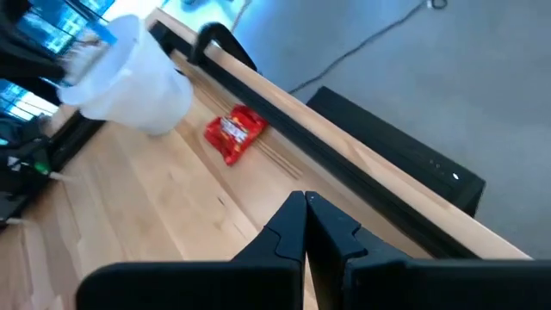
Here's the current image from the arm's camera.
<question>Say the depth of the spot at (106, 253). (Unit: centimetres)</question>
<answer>37.3 centimetres</answer>
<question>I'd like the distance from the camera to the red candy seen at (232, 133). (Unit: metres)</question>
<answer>0.346 metres</answer>
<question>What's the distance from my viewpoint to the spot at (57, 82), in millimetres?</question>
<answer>345 millimetres</answer>
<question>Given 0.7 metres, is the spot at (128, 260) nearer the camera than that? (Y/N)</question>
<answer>Y</answer>
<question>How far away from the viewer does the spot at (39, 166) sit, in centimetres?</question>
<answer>48.3 centimetres</answer>
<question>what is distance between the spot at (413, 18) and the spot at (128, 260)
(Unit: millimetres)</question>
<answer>1563 millimetres</answer>
